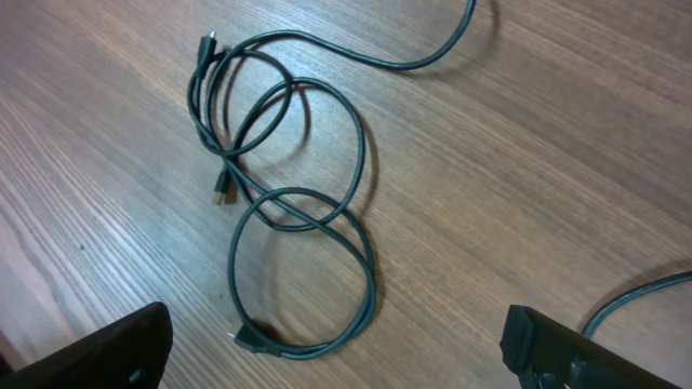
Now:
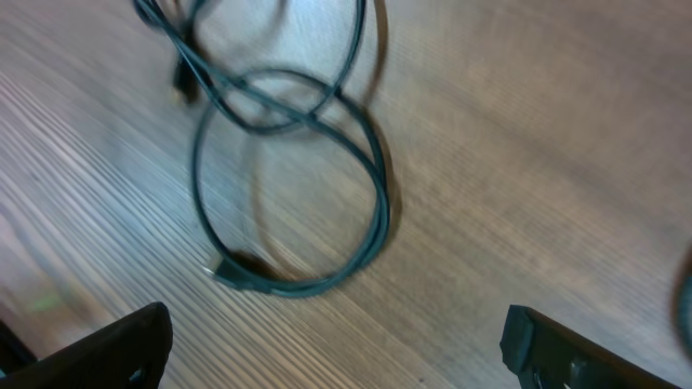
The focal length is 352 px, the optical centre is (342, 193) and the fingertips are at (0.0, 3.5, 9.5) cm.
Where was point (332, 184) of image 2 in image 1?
[334, 272]
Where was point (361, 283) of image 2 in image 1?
[352, 350]
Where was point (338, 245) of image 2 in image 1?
[336, 319]
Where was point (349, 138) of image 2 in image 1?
[349, 240]
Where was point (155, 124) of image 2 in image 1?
[197, 216]
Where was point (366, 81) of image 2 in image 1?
[363, 198]
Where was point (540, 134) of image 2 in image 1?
[479, 246]
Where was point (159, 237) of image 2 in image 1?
[187, 304]
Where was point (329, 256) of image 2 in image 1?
[328, 327]
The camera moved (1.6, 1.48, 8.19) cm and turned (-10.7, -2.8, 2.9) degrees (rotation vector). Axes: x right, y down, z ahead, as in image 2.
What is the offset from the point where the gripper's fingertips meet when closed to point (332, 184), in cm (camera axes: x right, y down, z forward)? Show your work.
Match in image 1: (334, 272)
Lens distortion: small
Corrected for the turn = (334, 272) rotated by (10.7, 2.8, -2.9) degrees = (354, 205)
Parallax in x = 354 - 332 = 22 px
Pixels from centre = 354 - 342 = 12 px
Depth = (focal length * move right - pixels from centre * move ahead) / parallax = (352 * 1.6 - 12 * 8.19) / 22 = (563.2 - 98.28) / 22 = 464.92 / 22 = 21.1 cm
Right of the camera = (x - centre x) * depth / focal length = (332 - 342) * 21.1 / 352 = -0.6 cm
Down from the camera = (y - centre y) * depth / focal length = (184 - 193) * 21.1 / 352 = -0.5 cm
Offset = (right, down, depth) - fingertips = (-0.6, -0.5, 21.1) - (0.0, 3.5, 9.5) = (-0.6, -4.0, 11.6) cm
If I closed now, would that point be between the fingertips? no
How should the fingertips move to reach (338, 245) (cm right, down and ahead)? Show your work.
Match in image 1: (336, 319)
Lens distortion: small
Corrected for the turn = (336, 319) rotated by (10.7, 2.8, -2.9) degrees = (358, 249)
Parallax in x = 358 - 338 = 20 px
Pixels from centre = 358 - 342 = 16 px
Depth = (focal length * move right - pixels from centre * move ahead) / parallax = (352 * 1.6 - 16 * 8.19) / 20 = (563.2 - 131.04) / 20 = 432.16 / 20 = 21.6 cm
Right of the camera = (x - centre x) * depth / focal length = (338 - 342) * 21.6 / 352 = -0.2 cm
Down from the camera = (y - centre y) * depth / focal length = (245 - 193) * 21.6 / 352 = 3.2 cm
Offset = (right, down, depth) - fingertips = (-0.2, 3.2, 21.6) - (0.0, 3.5, 9.5) = (-0.2, -0.3, 12.1) cm
If I closed now, would that point be between the fingertips? no
